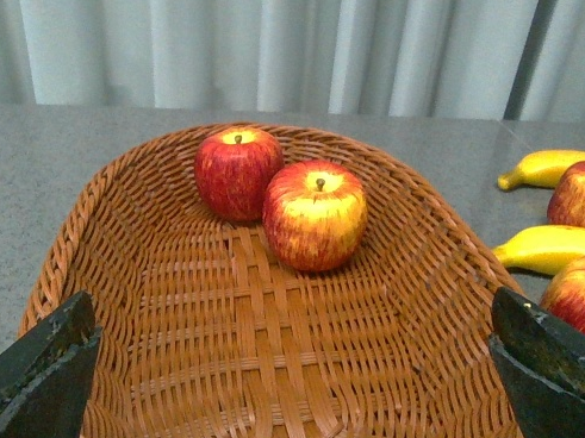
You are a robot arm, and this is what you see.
the depth at the round red-streaked apple at <315, 204>?
A. 0.16 meters B. 0.30 meters
B

distance left right from fingers to the round red-streaked apple at <315, 204>?
A. right 0.04 meters B. left 0.04 meters
A

Forward gap along the gripper's axis between gripper tips and the brown wicker basket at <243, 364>?
A. 0.10 meters B. 0.05 meters
A

